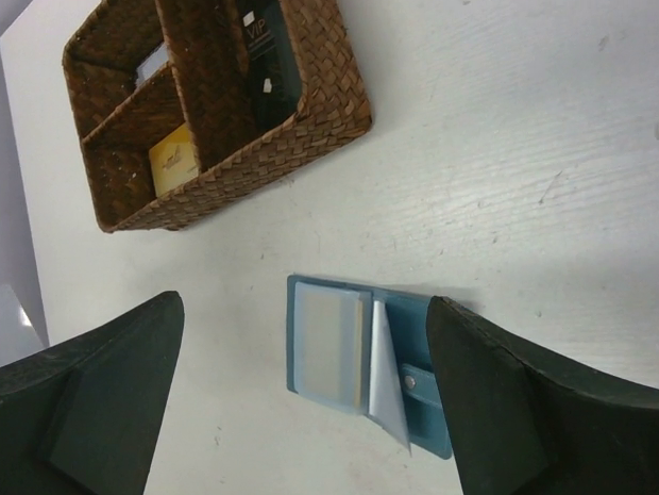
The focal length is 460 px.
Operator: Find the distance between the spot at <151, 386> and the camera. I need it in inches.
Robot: Roughly 4.6 inches from the viewpoint.
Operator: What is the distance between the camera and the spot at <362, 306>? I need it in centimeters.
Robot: About 34.6 centimeters.
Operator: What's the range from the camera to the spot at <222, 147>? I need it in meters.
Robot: Roughly 0.360 meters.
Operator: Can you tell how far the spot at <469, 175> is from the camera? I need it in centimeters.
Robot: It's roughly 30.5 centimeters from the lens.
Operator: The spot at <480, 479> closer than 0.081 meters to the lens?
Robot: No.
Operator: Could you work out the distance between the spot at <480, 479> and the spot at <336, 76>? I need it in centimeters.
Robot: It's about 26.3 centimeters.
